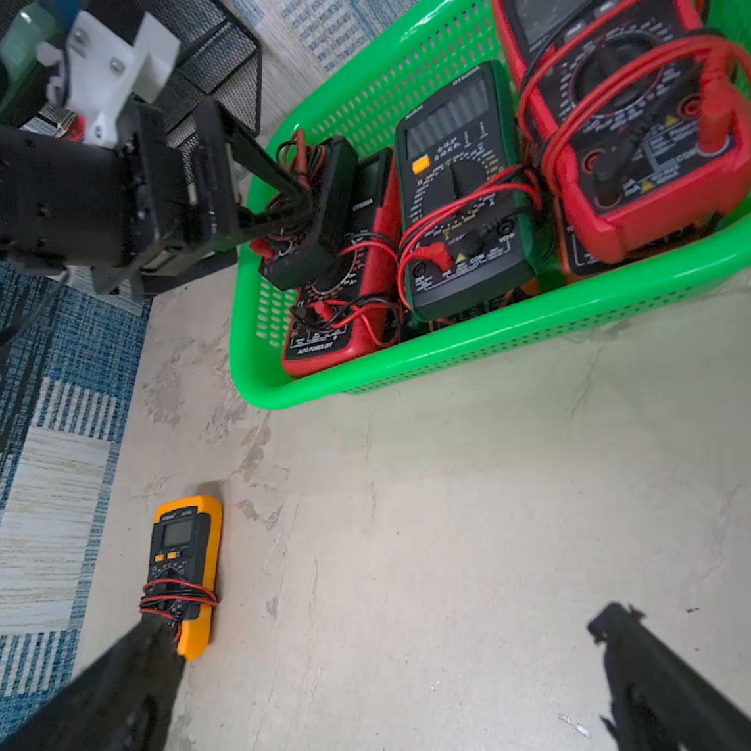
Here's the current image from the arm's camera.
Operator: How far is the larger red multimeter located at x=652, y=158 displaced sideways from the gripper fingers in metres?
Robot: right by 0.115
Operator: What is the vertical displacement of the larger red multimeter located at x=652, y=158 from the gripper axis in the tool frame in metres?
Robot: up by 0.086
Operator: How far must I push the gripper forward so the fingertips line up with the larger red multimeter located at x=652, y=158 in metres?
Robot: 0.156
